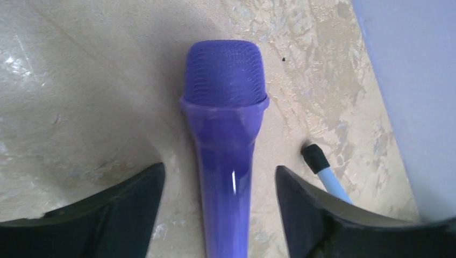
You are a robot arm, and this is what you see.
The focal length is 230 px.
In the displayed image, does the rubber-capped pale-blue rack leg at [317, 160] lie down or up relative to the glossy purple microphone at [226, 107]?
down
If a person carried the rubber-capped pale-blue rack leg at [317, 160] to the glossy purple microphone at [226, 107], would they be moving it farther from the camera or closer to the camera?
closer
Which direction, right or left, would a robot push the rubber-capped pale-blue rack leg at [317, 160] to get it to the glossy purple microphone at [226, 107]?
left
